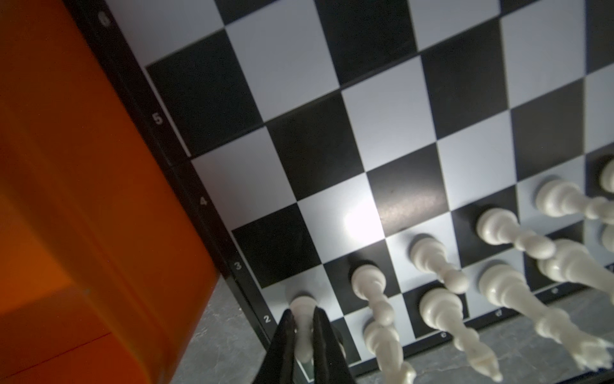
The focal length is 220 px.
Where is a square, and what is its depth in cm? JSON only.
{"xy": [387, 101], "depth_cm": 8.3}
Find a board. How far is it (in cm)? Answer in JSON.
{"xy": [337, 127], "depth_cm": 8.4}
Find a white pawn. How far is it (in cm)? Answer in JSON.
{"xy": [497, 228], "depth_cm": 9.2}
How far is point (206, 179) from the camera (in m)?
0.087
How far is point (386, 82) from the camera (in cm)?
8.1
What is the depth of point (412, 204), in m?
0.095
